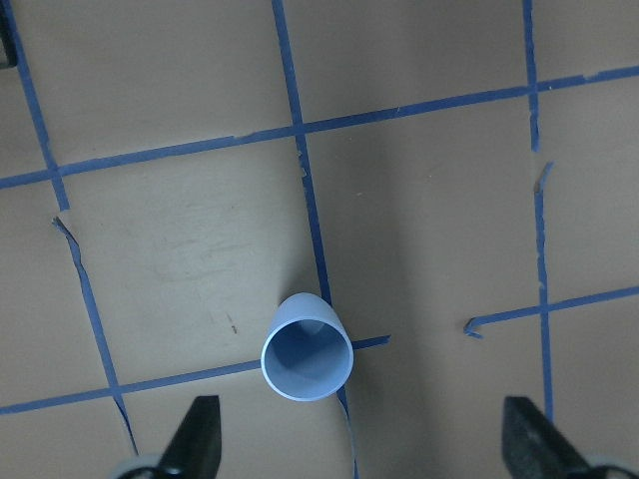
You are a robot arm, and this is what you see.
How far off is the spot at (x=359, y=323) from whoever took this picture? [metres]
The spot at (x=359, y=323) sits about 0.505 metres away.
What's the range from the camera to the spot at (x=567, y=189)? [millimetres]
I'd estimate 492 millimetres.
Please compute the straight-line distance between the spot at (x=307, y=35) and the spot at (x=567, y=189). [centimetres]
It comes to 31.3 centimetres.
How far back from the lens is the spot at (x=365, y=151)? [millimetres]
Close to 466 millimetres.
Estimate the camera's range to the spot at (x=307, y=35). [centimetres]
Maybe 43.8 centimetres.
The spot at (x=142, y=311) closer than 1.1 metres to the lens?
yes
